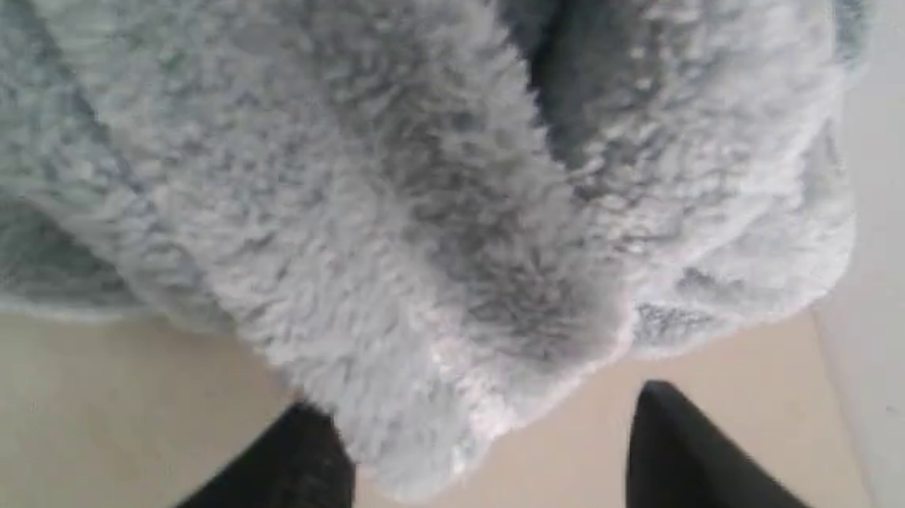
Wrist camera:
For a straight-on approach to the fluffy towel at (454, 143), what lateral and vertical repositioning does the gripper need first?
left: 0.005 metres / up: 0.049 metres
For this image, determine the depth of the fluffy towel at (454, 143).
0.092 metres
